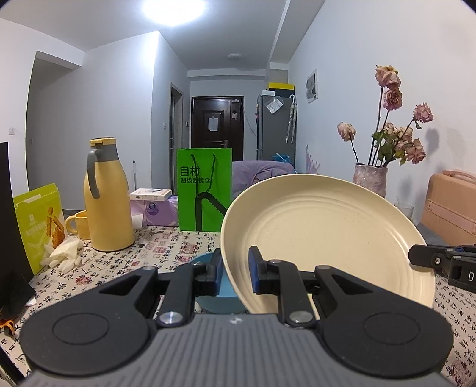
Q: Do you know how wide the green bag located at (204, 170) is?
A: 0.178 m
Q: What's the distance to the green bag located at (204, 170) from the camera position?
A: 0.705 m
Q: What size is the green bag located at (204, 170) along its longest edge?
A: 0.274 m
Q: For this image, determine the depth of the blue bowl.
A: 0.311 m
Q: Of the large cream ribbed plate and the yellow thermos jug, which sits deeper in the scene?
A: the yellow thermos jug
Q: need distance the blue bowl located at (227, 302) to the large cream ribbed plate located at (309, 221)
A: 0.190 m
